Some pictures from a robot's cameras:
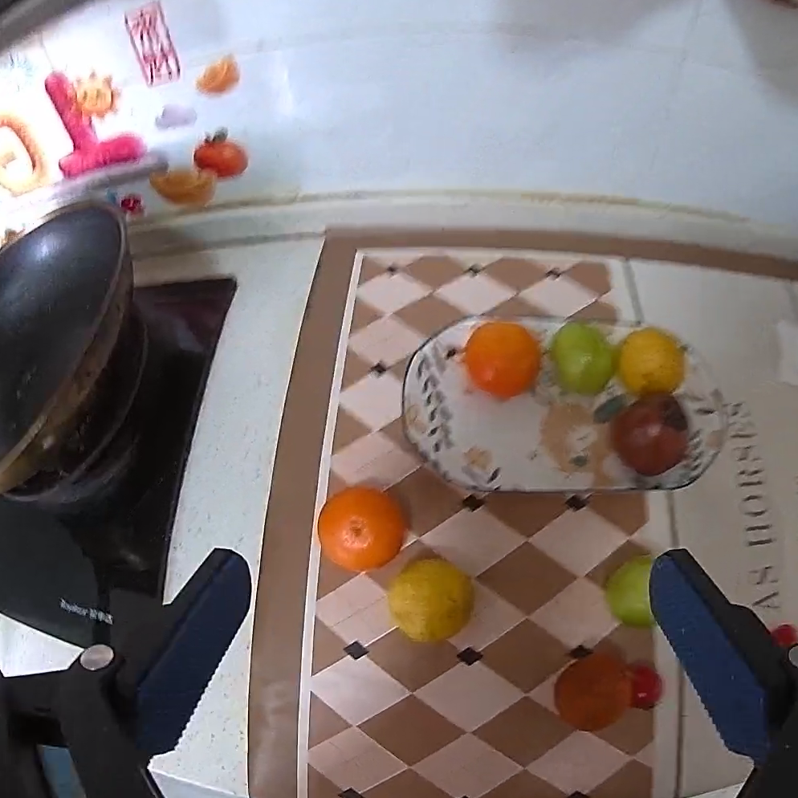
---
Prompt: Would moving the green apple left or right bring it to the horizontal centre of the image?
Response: left

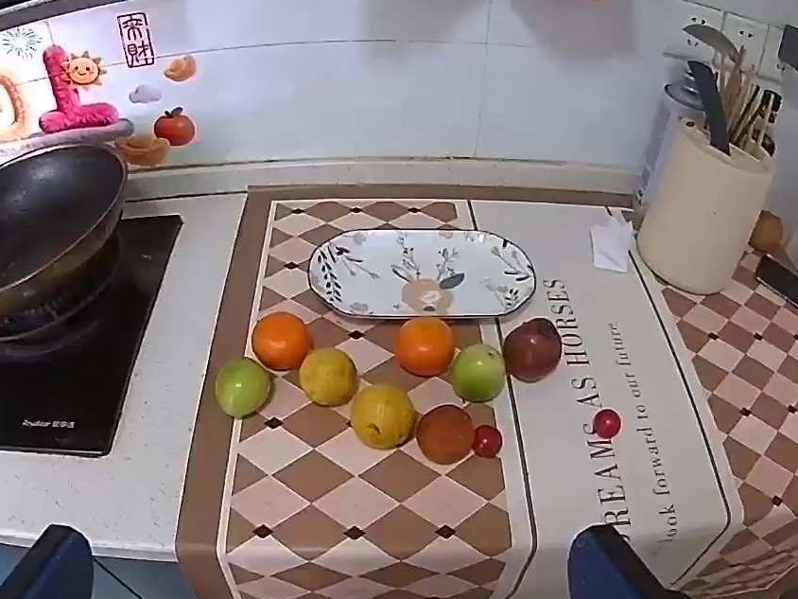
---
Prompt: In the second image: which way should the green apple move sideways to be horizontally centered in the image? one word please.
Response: right

